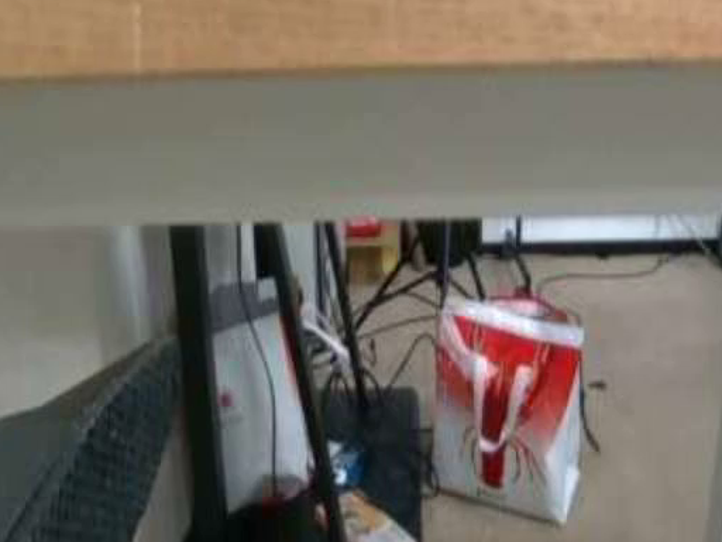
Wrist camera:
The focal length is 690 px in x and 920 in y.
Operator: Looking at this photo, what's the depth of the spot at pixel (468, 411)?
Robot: Around 136.2cm.
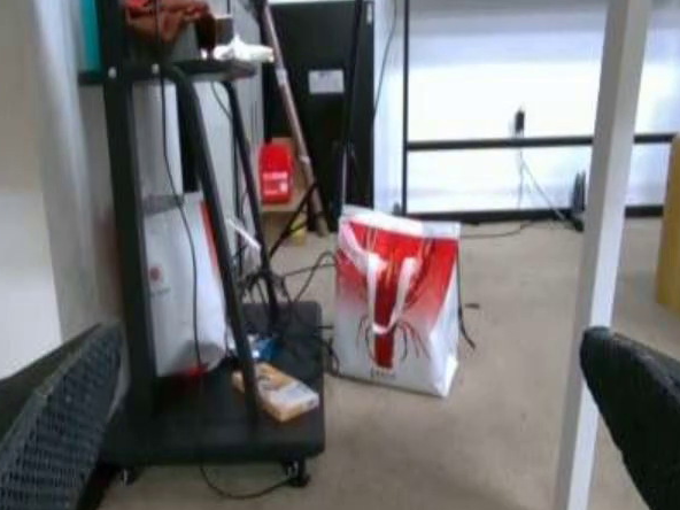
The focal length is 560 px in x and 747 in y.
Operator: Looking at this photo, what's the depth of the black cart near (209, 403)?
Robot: Around 110.7cm.
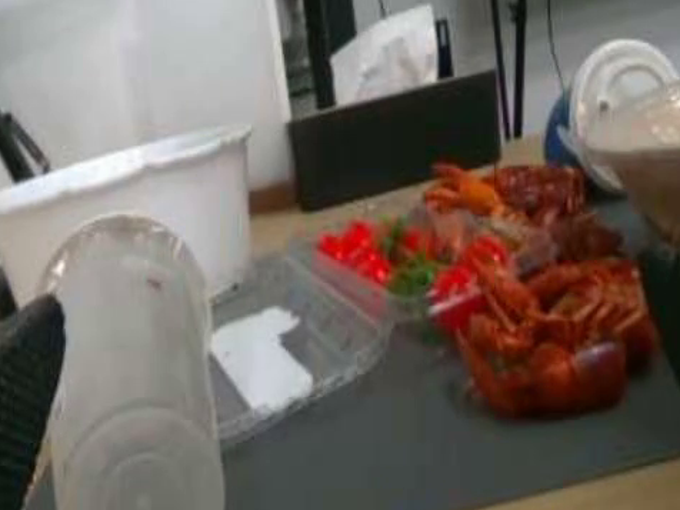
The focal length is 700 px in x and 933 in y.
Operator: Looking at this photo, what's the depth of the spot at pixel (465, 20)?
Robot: Around 284.9cm.
